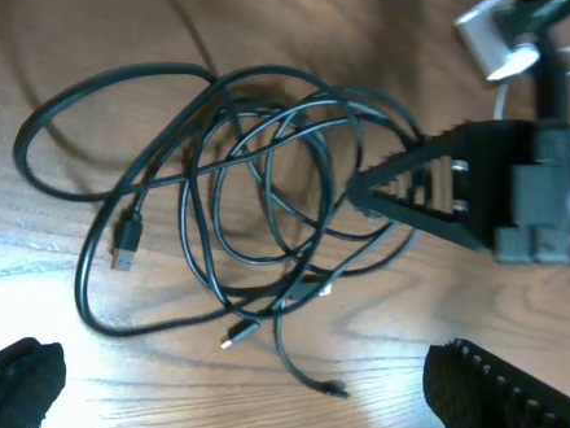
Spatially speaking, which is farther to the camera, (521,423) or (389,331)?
(389,331)

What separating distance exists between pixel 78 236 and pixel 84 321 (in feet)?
0.170

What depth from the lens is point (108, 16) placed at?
21.4cm

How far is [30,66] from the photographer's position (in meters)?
0.198

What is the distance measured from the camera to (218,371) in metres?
0.304

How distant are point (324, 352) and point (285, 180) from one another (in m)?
0.158

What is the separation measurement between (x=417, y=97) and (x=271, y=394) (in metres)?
0.275

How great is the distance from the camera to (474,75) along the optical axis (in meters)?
0.407

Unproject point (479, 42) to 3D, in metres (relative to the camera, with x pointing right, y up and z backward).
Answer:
(0.098, 0.087, -0.222)

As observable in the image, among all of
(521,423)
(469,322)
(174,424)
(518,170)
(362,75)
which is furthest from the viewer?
(469,322)

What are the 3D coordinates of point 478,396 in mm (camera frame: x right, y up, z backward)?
(34, -32, -77)

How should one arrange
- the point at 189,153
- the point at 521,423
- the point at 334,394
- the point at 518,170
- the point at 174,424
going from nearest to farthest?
the point at 521,423
the point at 518,170
the point at 189,153
the point at 174,424
the point at 334,394

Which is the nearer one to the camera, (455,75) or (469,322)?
(455,75)

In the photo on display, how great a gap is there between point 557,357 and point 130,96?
0.712 meters

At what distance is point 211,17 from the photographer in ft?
0.813

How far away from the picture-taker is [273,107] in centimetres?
28.4

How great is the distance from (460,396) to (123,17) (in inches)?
9.04

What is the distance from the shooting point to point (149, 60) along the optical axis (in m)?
0.232

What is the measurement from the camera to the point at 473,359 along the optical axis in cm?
8.4

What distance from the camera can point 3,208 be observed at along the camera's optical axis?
20.3cm

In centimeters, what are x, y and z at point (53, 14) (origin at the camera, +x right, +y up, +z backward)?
(-11.6, 10.0, -19.9)

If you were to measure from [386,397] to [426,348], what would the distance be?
0.068m

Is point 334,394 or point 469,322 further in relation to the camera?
point 469,322
